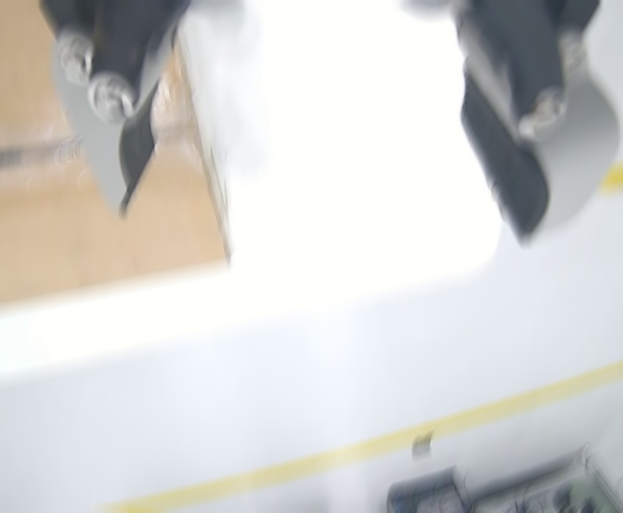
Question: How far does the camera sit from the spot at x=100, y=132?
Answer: About 9 cm.

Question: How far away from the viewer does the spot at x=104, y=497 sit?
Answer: About 191 cm.

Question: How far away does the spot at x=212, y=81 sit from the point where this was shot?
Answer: About 39 cm.

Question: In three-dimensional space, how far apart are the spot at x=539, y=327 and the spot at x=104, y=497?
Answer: About 232 cm.

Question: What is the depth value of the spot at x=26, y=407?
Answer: About 146 cm.

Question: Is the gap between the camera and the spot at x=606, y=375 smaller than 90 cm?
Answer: No.

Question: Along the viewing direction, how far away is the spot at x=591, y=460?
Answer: About 287 cm.

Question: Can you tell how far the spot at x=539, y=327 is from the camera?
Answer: About 183 cm.

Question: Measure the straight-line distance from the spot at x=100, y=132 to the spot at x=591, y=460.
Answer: About 392 cm.

